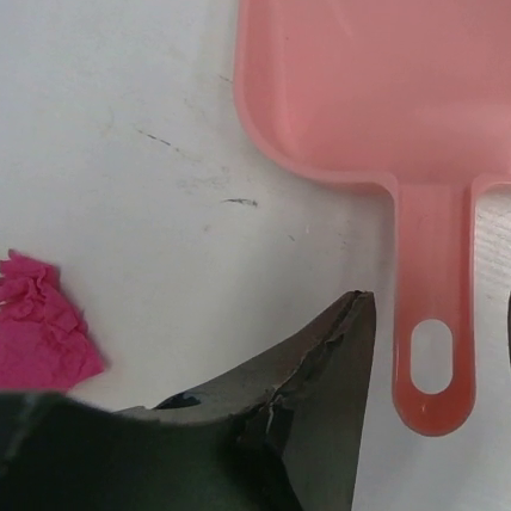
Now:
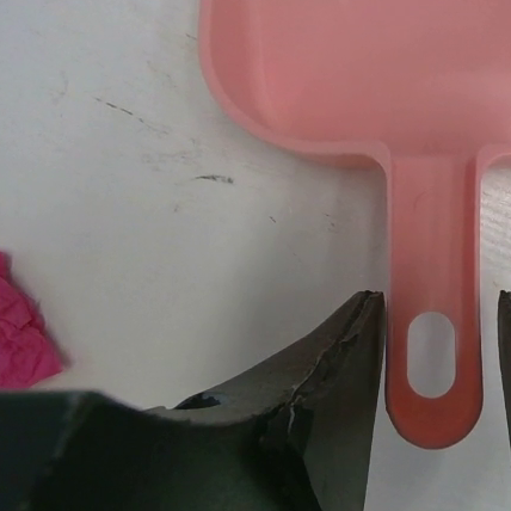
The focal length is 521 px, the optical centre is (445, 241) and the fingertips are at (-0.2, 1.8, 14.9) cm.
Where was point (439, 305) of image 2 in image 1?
[438, 313]
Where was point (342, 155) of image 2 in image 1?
[355, 183]
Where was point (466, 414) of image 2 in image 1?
[461, 407]
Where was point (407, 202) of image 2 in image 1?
[411, 224]
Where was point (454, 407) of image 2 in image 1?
[451, 401]
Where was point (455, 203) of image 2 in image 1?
[453, 225]
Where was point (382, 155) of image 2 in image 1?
[390, 183]
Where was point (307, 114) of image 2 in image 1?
[323, 145]
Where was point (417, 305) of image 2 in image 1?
[419, 313]
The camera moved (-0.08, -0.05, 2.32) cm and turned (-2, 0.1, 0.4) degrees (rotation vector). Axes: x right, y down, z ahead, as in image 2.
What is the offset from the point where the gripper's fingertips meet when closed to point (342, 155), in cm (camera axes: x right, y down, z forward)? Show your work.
Same point in image 1: (355, 183)
Lens distortion: small
Without the rotation = (355, 183) rotated by (2, -0.1, -0.4) degrees = (353, 165)
Parallax in x = 353 - 342 = 11 px
Pixels from centre = 353 - 445 = -92 px
Depth = (focal length · move right - pixels from centre · move ahead) / parallax = (521 · (-0.08) - (-92) · 2.32) / 11 = (-41.68 - (-213.44)) / 11 = 171.76 / 11 = 15.6 cm
Right of the camera = (x - centre x) · depth / focal length = (342 - 445) · 15.6 / 521 = -3.1 cm
Down from the camera = (y - centre y) · depth / focal length = (155 - 241) · 15.6 / 521 = -2.6 cm
Offset = (right, down, depth) - fingertips = (-3.1, -2.6, 15.6) - (-0.2, 1.8, 14.9) = (-2.9, -4.4, 0.7) cm
Between the fingers? no
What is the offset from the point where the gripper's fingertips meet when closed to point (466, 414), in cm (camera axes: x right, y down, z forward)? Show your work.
Same point in image 1: (461, 407)
Lens distortion: small
Without the rotation = (461, 407) rotated by (2, -0.1, -0.4) degrees = (461, 387)
Parallax in y = 387 - 414 = -27 px
Pixels from centre = 387 - 241 = 146 px
Depth = (focal length · move down - pixels from centre · move ahead) / parallax = (521 · (-0.05) - 146 · 2.32) / (-27) = (-26.05 - 338.72) / (-27) = -364.77 / (-27) = 13.5 cm
Right of the camera = (x - centre x) · depth / focal length = (466 - 445) · 13.5 / 521 = 0.5 cm
Down from the camera = (y - centre y) · depth / focal length = (414 - 241) · 13.5 / 521 = 4.5 cm
Offset = (right, down, depth) - fingertips = (0.5, 4.5, 13.5) - (-0.2, 1.8, 14.9) = (0.7, 2.7, -1.4) cm
Between the fingers? maybe
